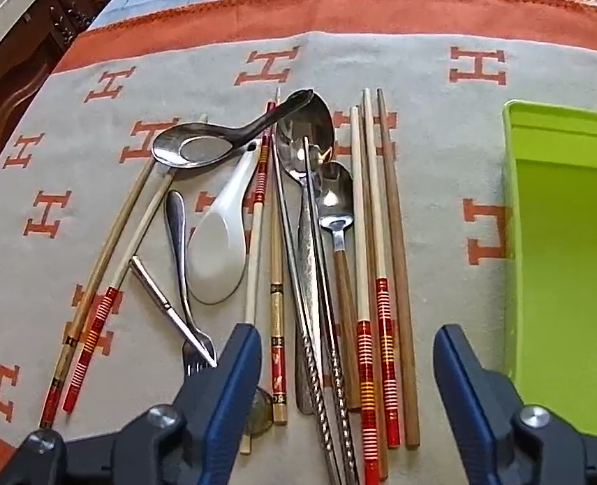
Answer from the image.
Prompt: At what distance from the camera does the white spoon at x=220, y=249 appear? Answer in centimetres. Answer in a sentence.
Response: The picture puts the white spoon at x=220, y=249 at a depth of 24.8 centimetres.

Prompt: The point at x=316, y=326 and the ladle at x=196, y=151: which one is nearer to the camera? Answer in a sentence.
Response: Measured from the camera, the closer of the point at x=316, y=326 and the ladle at x=196, y=151 is the point at x=316, y=326.

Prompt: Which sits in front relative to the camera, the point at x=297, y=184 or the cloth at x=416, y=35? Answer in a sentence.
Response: Of the point at x=297, y=184 and the cloth at x=416, y=35, the lower depth value goes to the point at x=297, y=184.

